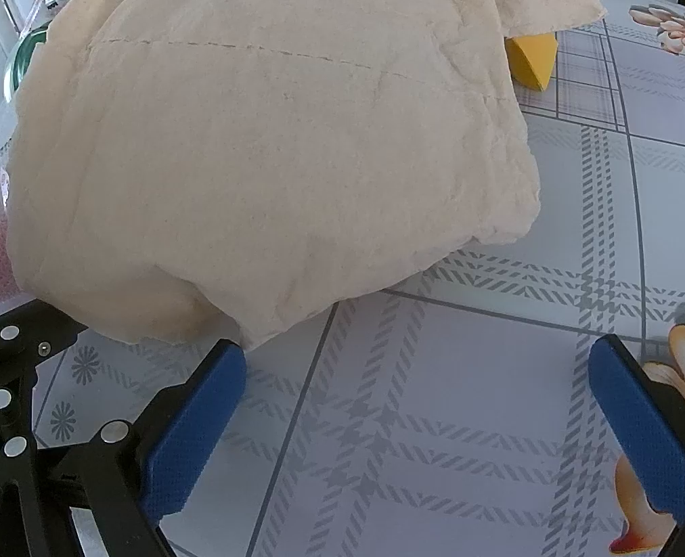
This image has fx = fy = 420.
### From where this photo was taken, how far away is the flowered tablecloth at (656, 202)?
13.2 cm

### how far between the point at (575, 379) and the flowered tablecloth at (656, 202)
8.7 cm

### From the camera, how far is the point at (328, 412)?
12.3 cm

